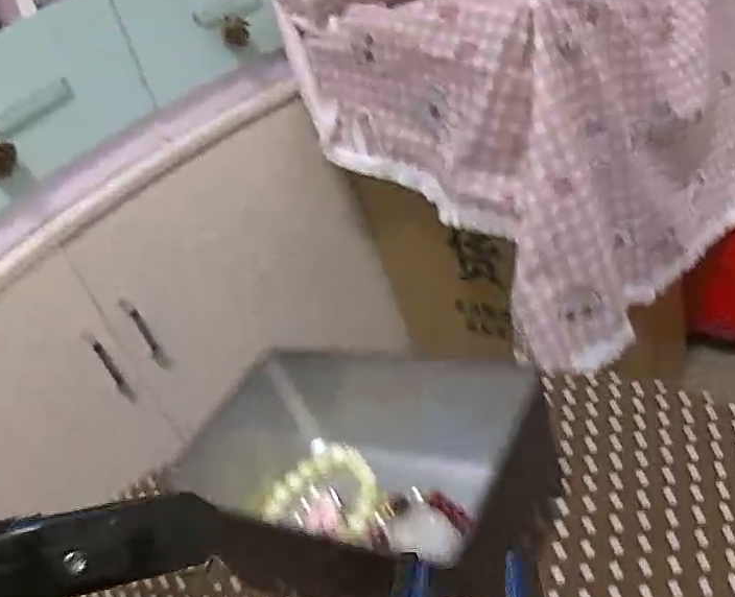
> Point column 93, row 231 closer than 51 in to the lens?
Yes.
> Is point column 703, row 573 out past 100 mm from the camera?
Yes.
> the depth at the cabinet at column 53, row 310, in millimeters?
797 mm.
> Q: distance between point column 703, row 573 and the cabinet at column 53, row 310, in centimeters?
81.2 cm.
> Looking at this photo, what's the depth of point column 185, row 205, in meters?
0.924 m.
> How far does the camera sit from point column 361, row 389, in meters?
0.302 m.
